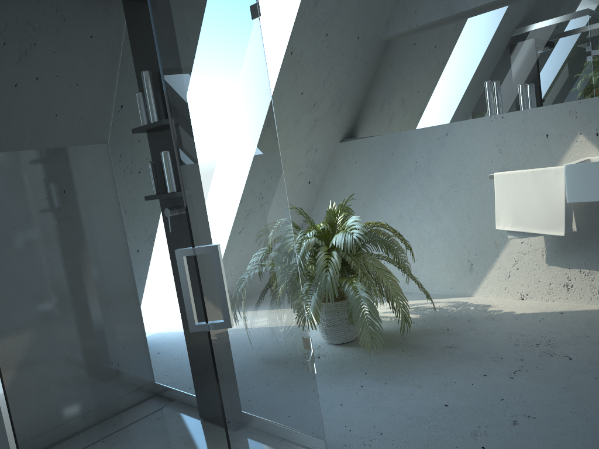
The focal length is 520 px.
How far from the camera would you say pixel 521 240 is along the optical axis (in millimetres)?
3360

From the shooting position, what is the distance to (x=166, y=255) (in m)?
2.50

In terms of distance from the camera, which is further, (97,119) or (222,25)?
(97,119)

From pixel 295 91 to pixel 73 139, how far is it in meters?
1.50

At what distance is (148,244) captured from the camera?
259 cm

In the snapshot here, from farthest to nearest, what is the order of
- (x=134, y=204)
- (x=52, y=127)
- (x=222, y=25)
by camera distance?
1. (x=134, y=204)
2. (x=52, y=127)
3. (x=222, y=25)

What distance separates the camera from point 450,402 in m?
2.24

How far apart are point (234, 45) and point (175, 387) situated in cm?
192

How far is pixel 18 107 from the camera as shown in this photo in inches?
88.6

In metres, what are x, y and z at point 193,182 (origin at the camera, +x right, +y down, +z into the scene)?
(-0.19, -0.08, 0.92)

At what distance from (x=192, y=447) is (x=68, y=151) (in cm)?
150

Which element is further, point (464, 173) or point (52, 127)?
point (464, 173)

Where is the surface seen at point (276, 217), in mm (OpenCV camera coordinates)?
(-72, -23, 1616)

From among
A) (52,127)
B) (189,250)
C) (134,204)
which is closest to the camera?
(189,250)

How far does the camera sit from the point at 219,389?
919mm

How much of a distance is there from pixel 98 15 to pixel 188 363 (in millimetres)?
1654

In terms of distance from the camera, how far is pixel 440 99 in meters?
3.68

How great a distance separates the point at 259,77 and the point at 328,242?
160cm

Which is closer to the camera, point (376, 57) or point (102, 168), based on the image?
point (102, 168)

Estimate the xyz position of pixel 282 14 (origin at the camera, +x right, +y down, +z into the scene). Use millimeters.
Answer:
(-101, -1272, 3137)

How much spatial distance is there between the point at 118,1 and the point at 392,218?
8.12 ft

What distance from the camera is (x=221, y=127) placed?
1.15 m

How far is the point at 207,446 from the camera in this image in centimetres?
220
